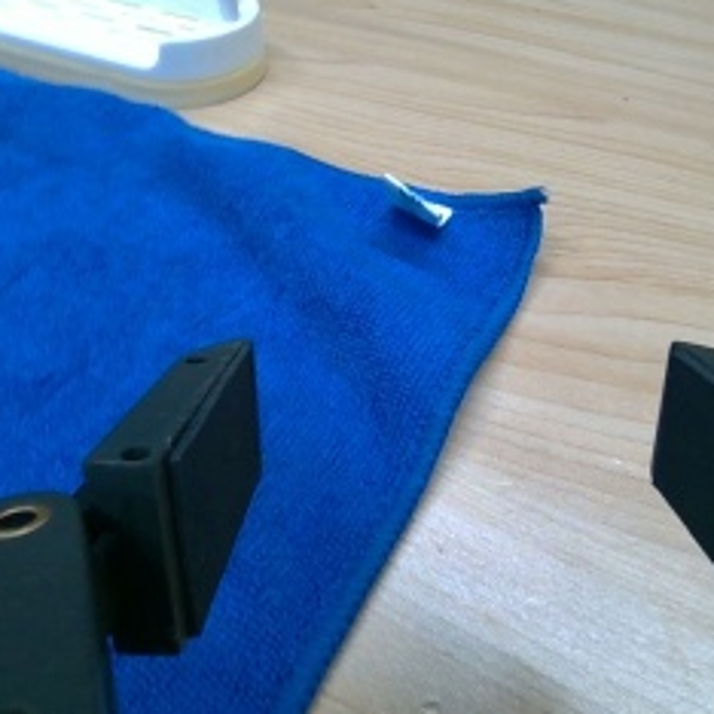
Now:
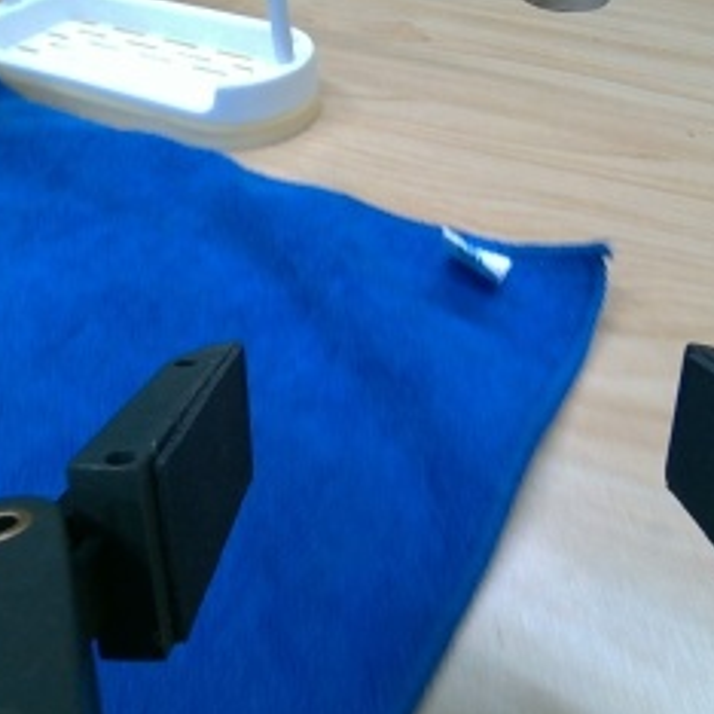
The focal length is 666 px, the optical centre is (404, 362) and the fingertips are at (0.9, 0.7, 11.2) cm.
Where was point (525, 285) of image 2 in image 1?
[466, 232]
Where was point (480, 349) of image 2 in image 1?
[422, 291]
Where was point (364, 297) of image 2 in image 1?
[309, 242]
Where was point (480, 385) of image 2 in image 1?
[421, 322]
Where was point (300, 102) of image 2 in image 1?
[246, 61]
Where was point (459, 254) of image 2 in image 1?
[402, 203]
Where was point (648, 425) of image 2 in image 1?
[581, 359]
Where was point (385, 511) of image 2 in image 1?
[329, 440]
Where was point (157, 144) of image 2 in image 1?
[100, 99]
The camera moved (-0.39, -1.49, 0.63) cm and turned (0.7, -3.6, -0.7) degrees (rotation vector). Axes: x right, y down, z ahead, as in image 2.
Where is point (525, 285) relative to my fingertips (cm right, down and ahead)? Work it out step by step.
Same point in image 1: (466, 232)
Lens distortion: small
Corrected for the turn = (466, 232) rotated by (-0.7, 3.6, 0.7) degrees = (510, 240)
Shift in y = 240 - 285 = -45 px
Pixels from centre = 240 - 362 = -122 px
Depth = (focal length * move down - pixels from centre * move ahead) / shift = (666 * (-1.49) - (-122) * 0.63) / (-45) = (-992.34 - (-76.86)) / (-45) = -915.48 / (-45) = 20.3 cm
Right of the camera = (x - centre x) * depth / focal length = (525 - 404) * 20.3 / 666 = 3.7 cm
Down from the camera = (y - centre y) * depth / focal length = (285 - 362) * 20.3 / 666 = -2.3 cm
From the fingertips = (right, down, depth) - fingertips = (3.7, -2.3, 20.3) - (0.9, 0.7, 11.2) = (2.8, -3.0, 9.1) cm
If I closed now, would that point be between the fingertips? no
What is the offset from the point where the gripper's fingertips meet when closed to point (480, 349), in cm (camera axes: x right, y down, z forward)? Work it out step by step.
Same point in image 1: (422, 291)
Lens distortion: small
Corrected for the turn = (422, 291) rotated by (-0.7, 3.6, 0.7) degrees = (465, 299)
Shift in y = 299 - 349 = -50 px
Pixels from centre = 299 - 362 = -63 px
Depth = (focal length * move down - pixels from centre * move ahead) / shift = (666 * (-1.49) - (-63) * 0.63) / (-50) = (-992.34 - (-39.69)) / (-50) = -952.65 / (-50) = 19.1 cm
Right of the camera = (x - centre x) * depth / focal length = (480 - 404) * 19.1 / 666 = 2.2 cm
Down from the camera = (y - centre y) * depth / focal length = (349 - 362) * 19.1 / 666 = -0.4 cm
From the fingertips = (right, down, depth) - fingertips = (2.2, -0.4, 19.1) - (0.9, 0.7, 11.2) = (1.3, -1.1, 7.9) cm
If I closed now, would that point be between the fingertips? no
